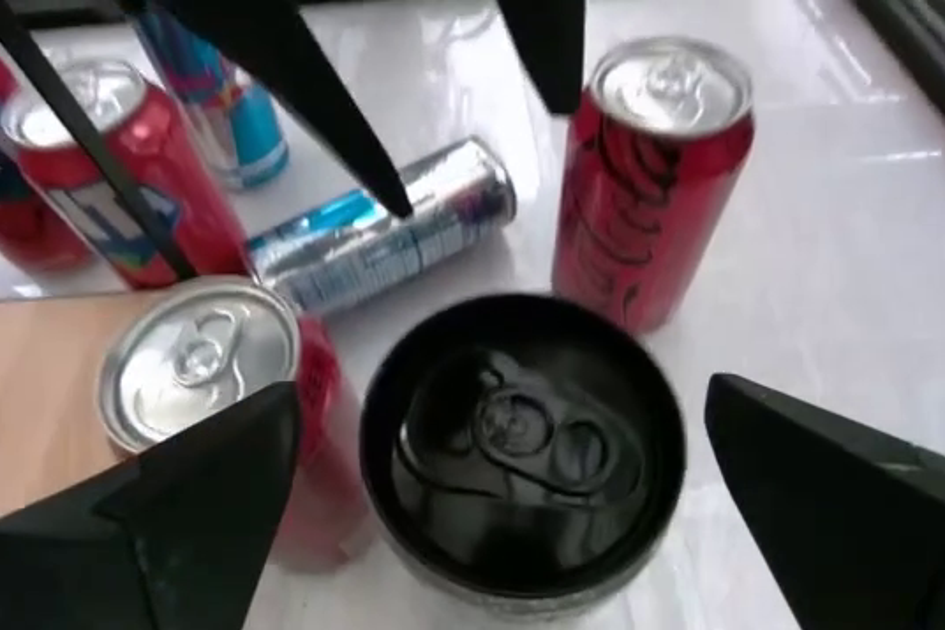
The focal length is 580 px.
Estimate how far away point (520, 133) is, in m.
0.38
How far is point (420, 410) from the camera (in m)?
0.14
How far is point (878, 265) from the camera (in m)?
0.30
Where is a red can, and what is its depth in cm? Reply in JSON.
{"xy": [662, 126], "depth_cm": 18.6}
